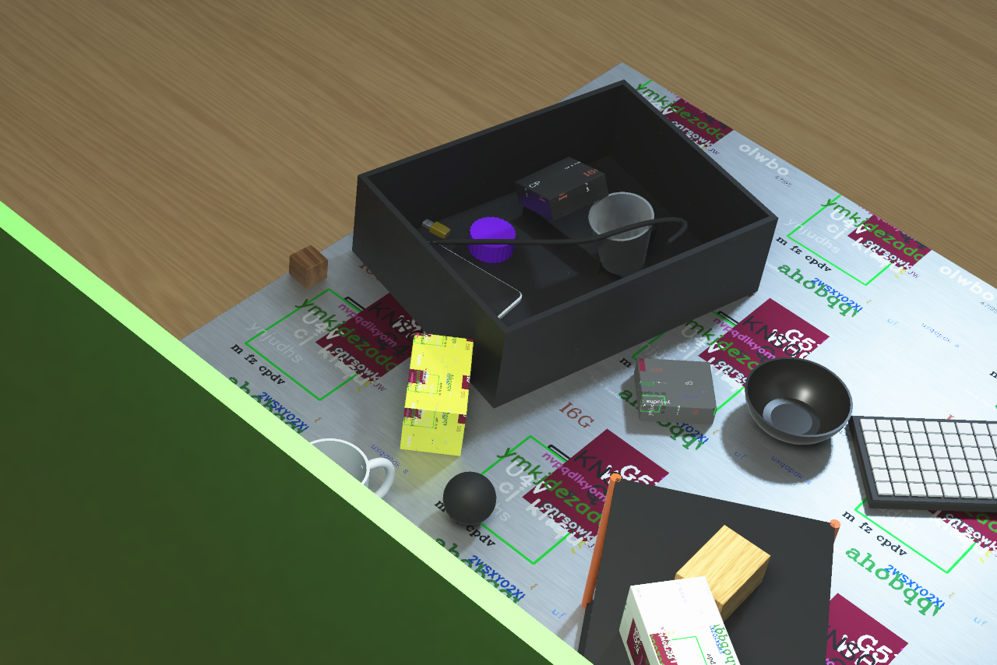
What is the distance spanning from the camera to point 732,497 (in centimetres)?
210.3

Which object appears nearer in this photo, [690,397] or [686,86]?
[690,397]

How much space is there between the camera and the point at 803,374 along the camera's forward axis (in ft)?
7.266

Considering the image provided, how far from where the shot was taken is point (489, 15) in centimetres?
426.3

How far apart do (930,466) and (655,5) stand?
239.6 centimetres

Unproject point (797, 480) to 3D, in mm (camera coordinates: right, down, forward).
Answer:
(334, 166, 2131)

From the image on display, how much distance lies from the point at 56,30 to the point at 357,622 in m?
2.833

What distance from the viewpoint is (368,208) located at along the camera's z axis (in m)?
2.241

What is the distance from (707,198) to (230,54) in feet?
6.374

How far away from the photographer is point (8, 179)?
12.139 feet

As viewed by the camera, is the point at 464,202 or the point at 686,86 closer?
the point at 464,202

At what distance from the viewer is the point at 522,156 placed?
2.388m

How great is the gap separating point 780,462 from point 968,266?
71.56 inches

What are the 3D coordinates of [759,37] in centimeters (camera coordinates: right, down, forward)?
(58.9, -66.7, 431.6)

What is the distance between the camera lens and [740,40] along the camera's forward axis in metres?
4.302

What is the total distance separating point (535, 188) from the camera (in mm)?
2267

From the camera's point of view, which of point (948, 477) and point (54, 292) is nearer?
point (54, 292)
